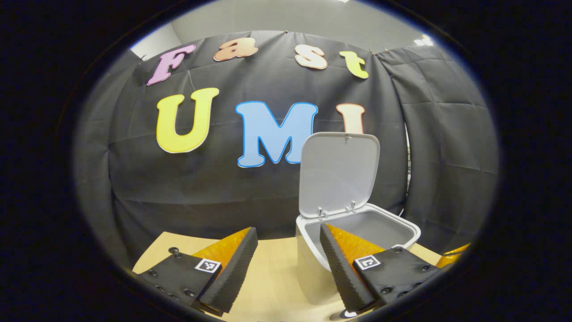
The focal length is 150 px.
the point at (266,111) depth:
26.1 inches
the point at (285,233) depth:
27.9 inches
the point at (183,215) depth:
22.1 inches
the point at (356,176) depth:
13.4 inches
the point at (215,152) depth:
23.9 inches
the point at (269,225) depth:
26.9 inches
